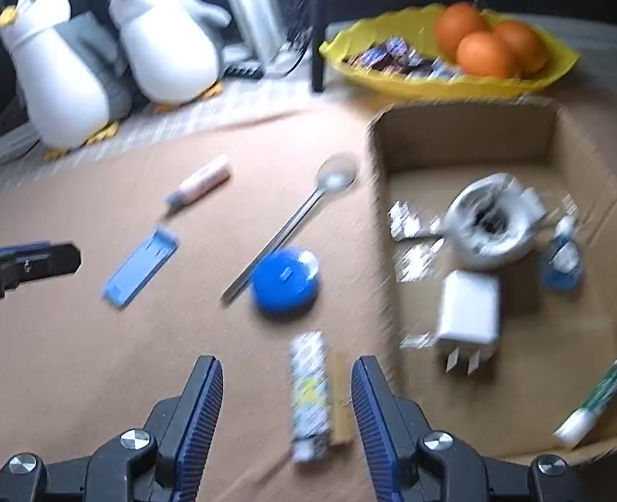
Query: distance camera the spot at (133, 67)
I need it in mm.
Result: 453 millimetres.
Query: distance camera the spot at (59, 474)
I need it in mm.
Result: 62 millimetres.
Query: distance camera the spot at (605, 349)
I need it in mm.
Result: 196 millimetres.
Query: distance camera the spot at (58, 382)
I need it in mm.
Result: 272 millimetres.
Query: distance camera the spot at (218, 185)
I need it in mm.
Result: 372 millimetres.
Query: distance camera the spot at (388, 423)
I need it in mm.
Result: 85 millimetres.
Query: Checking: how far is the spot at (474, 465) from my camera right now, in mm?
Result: 67 millimetres.
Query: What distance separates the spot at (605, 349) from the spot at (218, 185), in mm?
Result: 358 millimetres.
